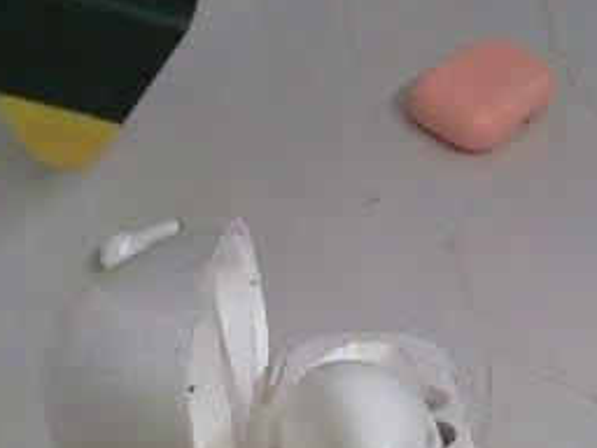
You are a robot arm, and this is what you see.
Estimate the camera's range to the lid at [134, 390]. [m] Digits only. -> 0.071
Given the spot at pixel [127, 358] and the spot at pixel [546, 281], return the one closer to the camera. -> spot at pixel [127, 358]
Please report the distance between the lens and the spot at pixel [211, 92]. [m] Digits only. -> 0.388
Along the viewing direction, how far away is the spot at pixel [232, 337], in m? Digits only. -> 0.088
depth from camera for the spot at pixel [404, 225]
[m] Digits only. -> 0.336
